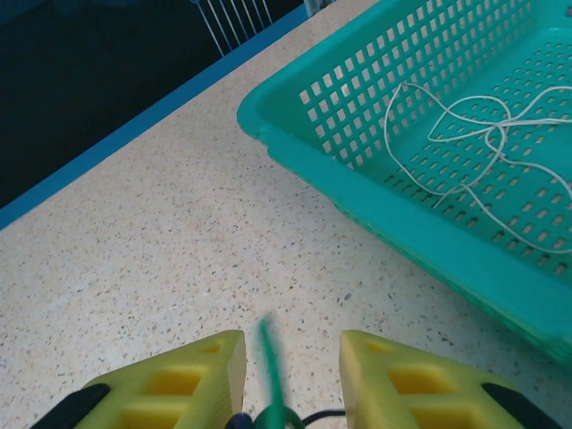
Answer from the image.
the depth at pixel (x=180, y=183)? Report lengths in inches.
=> Approximately 14.8 inches.
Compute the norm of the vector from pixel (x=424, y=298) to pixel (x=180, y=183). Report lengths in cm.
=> Approximately 27.2 centimeters.
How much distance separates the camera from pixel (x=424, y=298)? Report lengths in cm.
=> Approximately 21.2 centimeters.
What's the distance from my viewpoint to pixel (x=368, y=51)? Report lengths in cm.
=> Approximately 25.1 centimeters.
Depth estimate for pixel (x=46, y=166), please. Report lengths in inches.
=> Approximately 20.3 inches.
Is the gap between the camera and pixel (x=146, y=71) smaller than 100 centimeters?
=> Yes.
